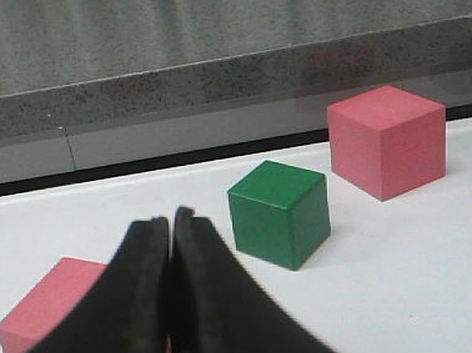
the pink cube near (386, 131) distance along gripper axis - 305 mm
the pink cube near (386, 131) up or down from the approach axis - Down
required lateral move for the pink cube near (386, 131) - Right
